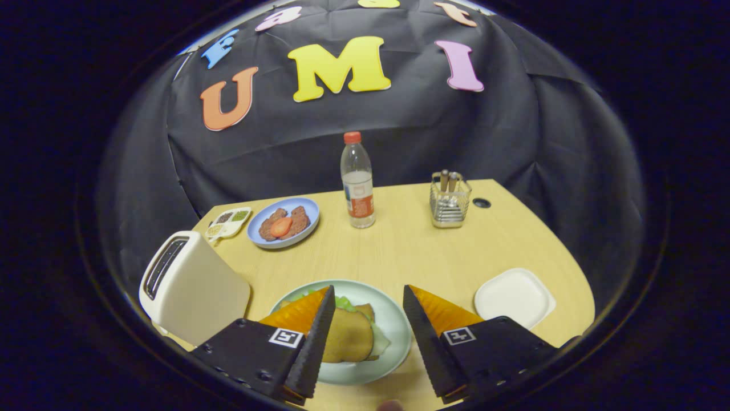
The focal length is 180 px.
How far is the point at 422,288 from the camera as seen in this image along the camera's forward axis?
26.4cm

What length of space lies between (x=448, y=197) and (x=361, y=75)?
0.579 metres

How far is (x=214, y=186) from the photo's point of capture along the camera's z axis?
645 mm

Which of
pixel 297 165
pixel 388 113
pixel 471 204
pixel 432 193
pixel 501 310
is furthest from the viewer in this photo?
pixel 297 165

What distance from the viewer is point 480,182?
1.932 ft

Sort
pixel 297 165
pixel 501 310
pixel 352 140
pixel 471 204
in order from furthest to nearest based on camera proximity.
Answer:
pixel 297 165 → pixel 471 204 → pixel 352 140 → pixel 501 310

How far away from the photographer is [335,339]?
0.165m

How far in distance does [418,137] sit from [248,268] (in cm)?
72.2

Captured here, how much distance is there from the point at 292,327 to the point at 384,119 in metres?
0.693

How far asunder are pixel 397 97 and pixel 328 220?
543mm

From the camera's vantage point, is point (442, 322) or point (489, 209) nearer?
point (442, 322)

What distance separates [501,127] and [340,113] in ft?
2.274

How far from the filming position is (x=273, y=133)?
0.585 m

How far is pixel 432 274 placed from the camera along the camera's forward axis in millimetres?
288

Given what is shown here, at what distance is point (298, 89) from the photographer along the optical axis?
506 mm

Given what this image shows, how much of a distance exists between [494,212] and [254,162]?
0.882 metres

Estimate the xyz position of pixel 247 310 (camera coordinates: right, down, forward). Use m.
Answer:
(-0.222, 0.212, 0.221)

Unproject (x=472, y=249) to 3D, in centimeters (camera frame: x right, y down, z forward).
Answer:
(20.8, 9.5, 32.5)

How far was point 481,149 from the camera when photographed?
26.12 inches

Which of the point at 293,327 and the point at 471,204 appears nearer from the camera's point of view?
the point at 293,327

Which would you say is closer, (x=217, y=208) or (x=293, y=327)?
(x=293, y=327)

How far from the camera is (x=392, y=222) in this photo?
44.2 cm

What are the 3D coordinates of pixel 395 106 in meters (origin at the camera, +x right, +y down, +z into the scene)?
(0.090, -0.426, 0.565)
